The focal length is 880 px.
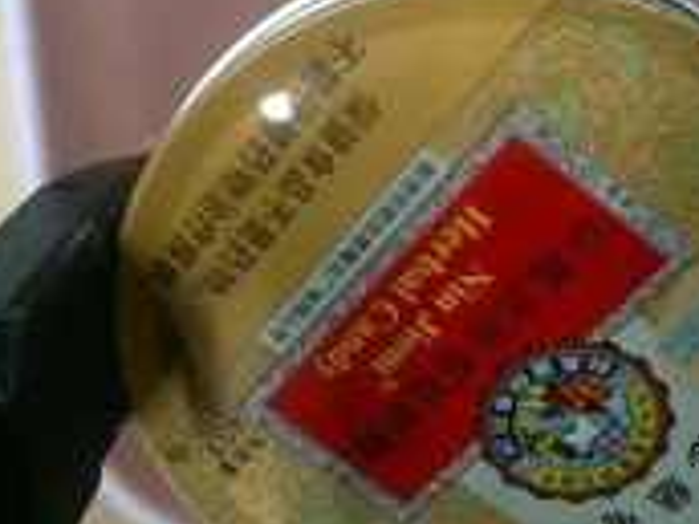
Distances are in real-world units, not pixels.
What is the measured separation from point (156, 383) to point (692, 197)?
0.174ft

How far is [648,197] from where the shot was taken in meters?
0.074

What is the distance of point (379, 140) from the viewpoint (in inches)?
2.97

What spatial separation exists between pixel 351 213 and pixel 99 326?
2.7cm

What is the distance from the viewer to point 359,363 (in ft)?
0.275

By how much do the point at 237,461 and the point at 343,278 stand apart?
0.073 feet

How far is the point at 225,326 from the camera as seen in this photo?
8.4cm

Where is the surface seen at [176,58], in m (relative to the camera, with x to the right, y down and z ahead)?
(-0.044, -0.052, 0.224)

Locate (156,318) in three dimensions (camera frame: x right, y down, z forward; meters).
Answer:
(-0.018, 0.005, 0.086)

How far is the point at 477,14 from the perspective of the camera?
70 mm

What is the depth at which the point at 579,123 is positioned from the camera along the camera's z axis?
0.238 feet

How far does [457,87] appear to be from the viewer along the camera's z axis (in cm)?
7.3

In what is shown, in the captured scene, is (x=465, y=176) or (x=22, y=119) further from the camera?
(x=22, y=119)

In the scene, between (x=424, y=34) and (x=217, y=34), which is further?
(x=217, y=34)

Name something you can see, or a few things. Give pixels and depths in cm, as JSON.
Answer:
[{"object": "round candy tin", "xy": [497, 294], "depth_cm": 7.9}]

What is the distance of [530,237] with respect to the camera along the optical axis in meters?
0.077

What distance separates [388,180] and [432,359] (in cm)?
1.8
